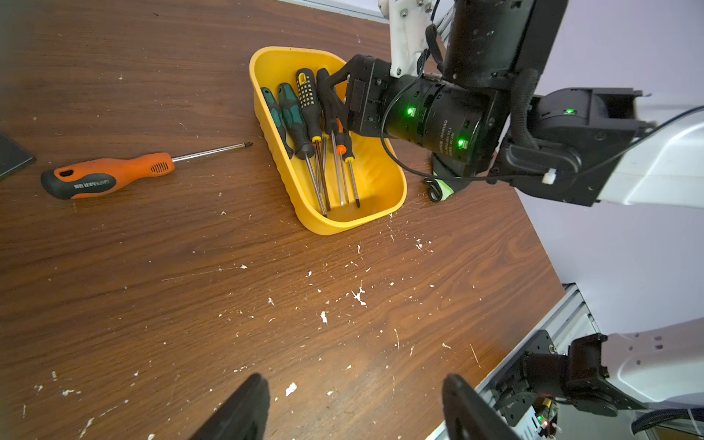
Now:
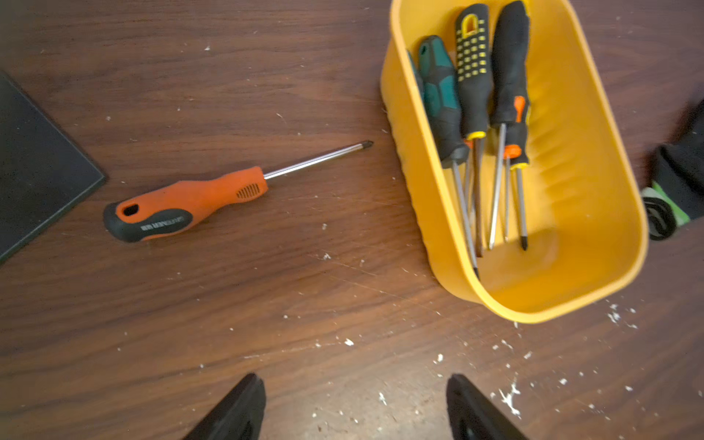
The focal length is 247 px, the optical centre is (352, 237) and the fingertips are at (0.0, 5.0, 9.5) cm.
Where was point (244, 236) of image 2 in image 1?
[157, 200]
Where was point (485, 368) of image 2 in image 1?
[341, 278]
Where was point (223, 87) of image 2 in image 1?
[135, 104]
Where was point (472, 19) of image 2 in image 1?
[302, 75]
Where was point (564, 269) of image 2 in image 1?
[378, 213]
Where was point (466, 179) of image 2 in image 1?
[317, 167]
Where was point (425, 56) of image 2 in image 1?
[281, 93]
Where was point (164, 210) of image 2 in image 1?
[94, 174]
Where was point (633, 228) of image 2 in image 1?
[400, 181]
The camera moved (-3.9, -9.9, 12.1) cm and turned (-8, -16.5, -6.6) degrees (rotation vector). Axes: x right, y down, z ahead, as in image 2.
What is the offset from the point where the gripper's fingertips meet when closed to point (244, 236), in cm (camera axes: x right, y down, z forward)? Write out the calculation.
Match in image 1: (157, 200)
Lens distortion: small
Corrected for the turn = (157, 200) rotated by (8, 16.5, 6.6) degrees = (255, 156)
Disparity in y = 156 − 236 = -80 px
Pixels from centre = 156 − 237 = -81 px
Depth = (focal length × move down − pixels from centre × move ahead) ÷ disparity = (247 × (-9.9) − (-81) × 12.1) ÷ (-80) = (-2445.3 − (-980.1)) ÷ (-80) = -1465.2 ÷ (-80) = 18.3 cm
Right of the camera = (x − centre x) × depth ÷ focal length = (244 − 352) × 18.3 ÷ 247 = -8.0 cm
Down from the camera = (y − centre y) × depth ÷ focal length = (236 − 237) × 18.3 ÷ 247 = -0.1 cm
Offset = (right, down, depth) − fingertips = (-8.0, -0.1, 18.3) − (0.0, 5.0, 9.5) = (-8.0, -5.1, 8.8) cm
Would closing now pinch that exact spot? no
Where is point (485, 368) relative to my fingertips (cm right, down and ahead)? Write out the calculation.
Match in image 1: (341, 278)
Lens distortion: small
Corrected for the turn = (341, 278) rotated by (8, 16.5, 6.6) degrees = (410, 246)
Disparity in y = 246 − 368 = -122 px
Pixels from centre = 246 − 237 = 9 px
Depth = (focal length × move down − pixels from centre × move ahead) ÷ disparity = (247 × (-9.9) − 9 × 12.1) ÷ (-122) = (-2445.3 − 108.9) ÷ (-122) = -2554.2 ÷ (-122) = 20.9 cm
Right of the camera ≈ 11.2 cm
Down from the camera ≈ 10.4 cm
Offset = (right, down, depth) − fingertips = (11.2, 10.4, 20.9) − (0.0, 5.0, 9.5) = (11.2, 5.4, 11.4) cm
Would closing now pinch that exact spot? no
